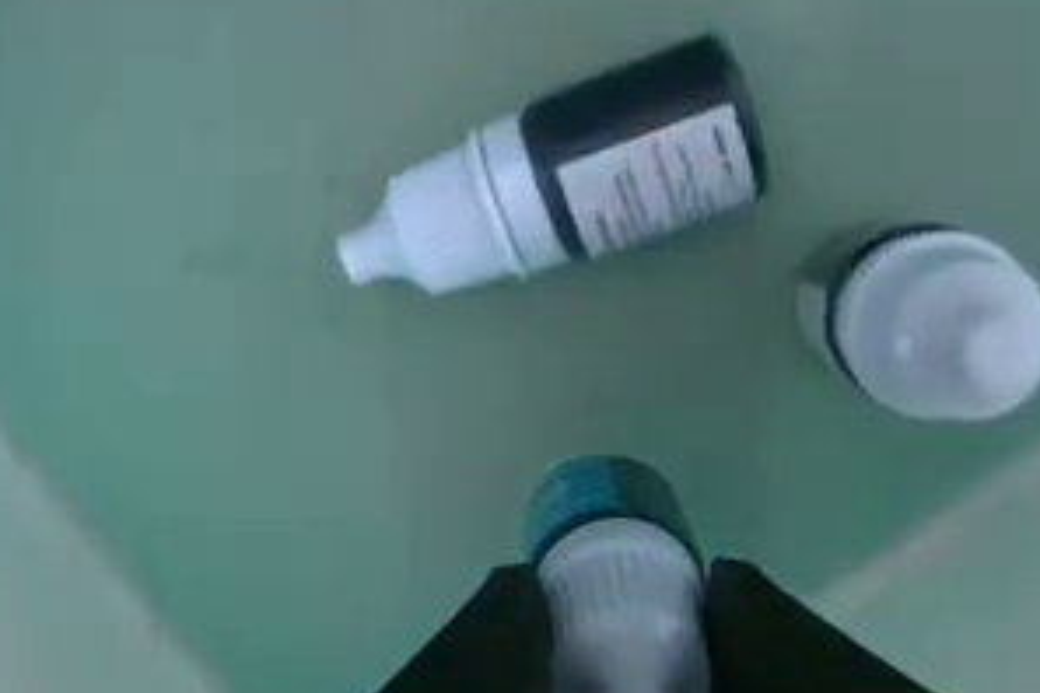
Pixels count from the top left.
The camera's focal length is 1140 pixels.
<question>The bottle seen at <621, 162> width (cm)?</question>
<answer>1.8</answer>
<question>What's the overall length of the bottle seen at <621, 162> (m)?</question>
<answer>0.051</answer>
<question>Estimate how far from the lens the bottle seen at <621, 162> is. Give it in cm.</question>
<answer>12.5</answer>
